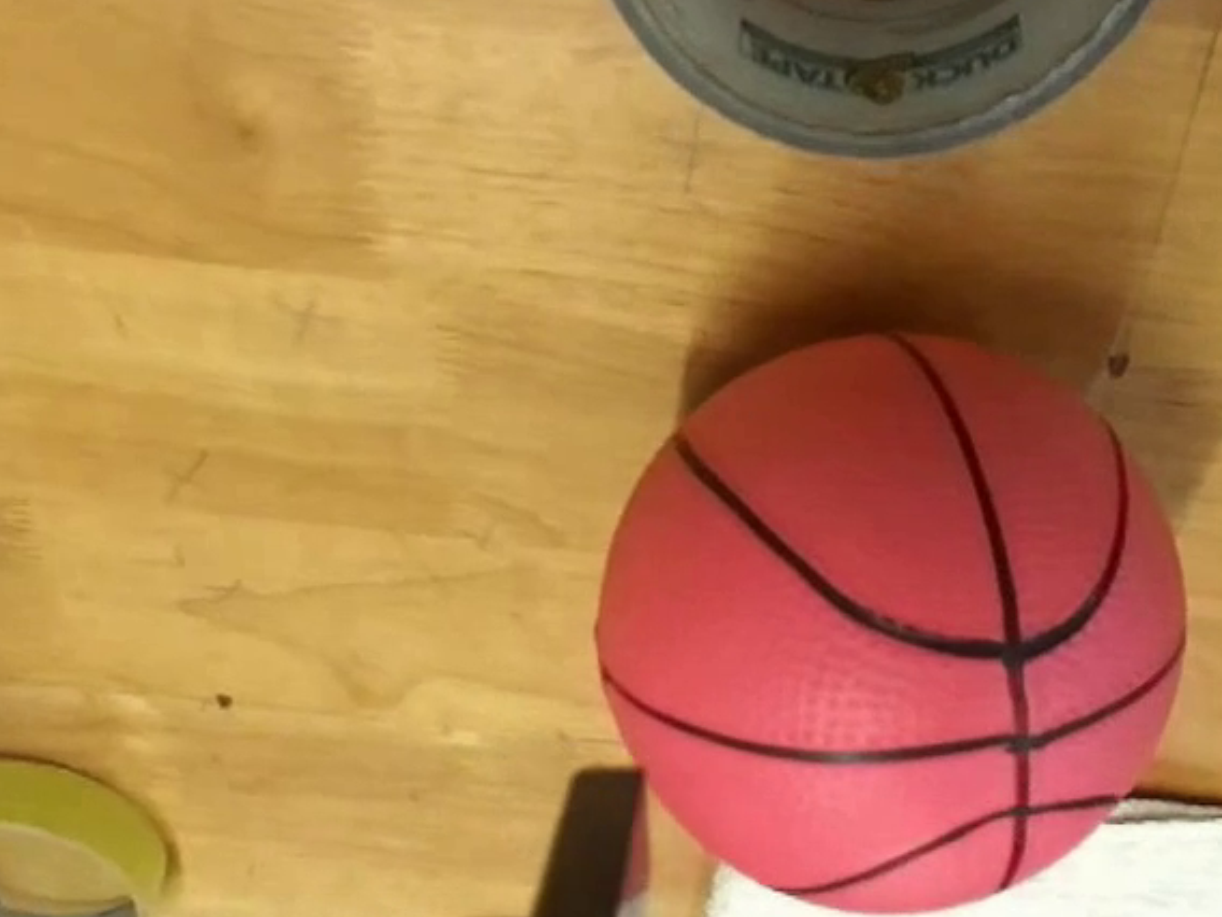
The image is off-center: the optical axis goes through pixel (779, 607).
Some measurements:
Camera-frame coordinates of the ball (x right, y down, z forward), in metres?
(0.019, -0.002, 0.272)
